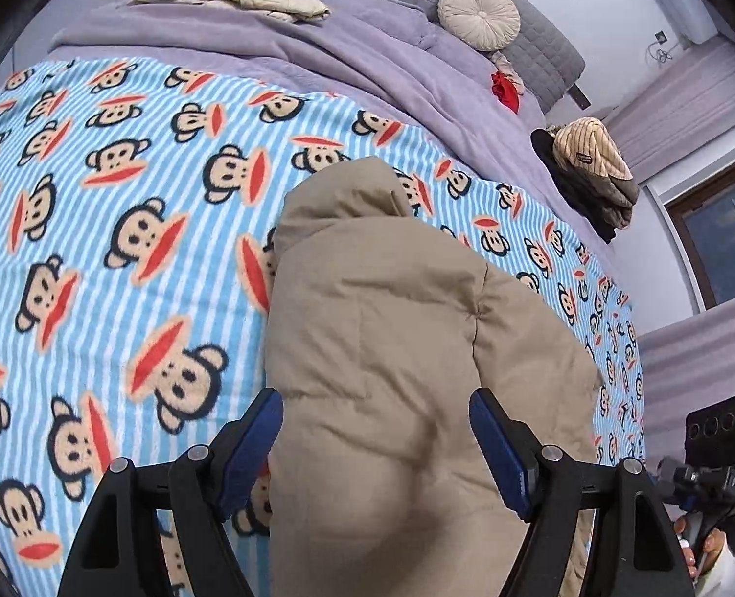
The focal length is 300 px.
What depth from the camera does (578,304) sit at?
1.646 ft

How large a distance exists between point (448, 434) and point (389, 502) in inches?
1.68

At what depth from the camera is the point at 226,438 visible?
0.07m

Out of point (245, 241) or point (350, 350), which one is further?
point (245, 241)

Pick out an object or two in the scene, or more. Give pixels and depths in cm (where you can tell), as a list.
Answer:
- blue-striped monkey-print fleece blanket [104, 222]
- puffy tan quilted jacket [398, 369]: 13.4 cm

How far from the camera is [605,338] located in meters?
0.55

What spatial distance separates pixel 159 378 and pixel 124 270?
3.66 inches

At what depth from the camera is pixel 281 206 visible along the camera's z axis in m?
0.28

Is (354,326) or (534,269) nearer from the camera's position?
(354,326)

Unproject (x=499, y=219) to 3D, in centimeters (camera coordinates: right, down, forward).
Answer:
(22.9, -14.0, 47.8)

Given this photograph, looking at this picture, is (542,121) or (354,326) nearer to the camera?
(354,326)

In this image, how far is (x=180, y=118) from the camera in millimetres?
255

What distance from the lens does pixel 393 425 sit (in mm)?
127

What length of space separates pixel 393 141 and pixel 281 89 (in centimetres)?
18.5

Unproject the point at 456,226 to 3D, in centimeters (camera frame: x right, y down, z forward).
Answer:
(12.5, -10.2, 40.5)

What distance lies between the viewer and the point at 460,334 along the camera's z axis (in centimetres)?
15.1

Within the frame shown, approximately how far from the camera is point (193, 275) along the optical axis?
212 millimetres

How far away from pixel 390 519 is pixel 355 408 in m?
0.06
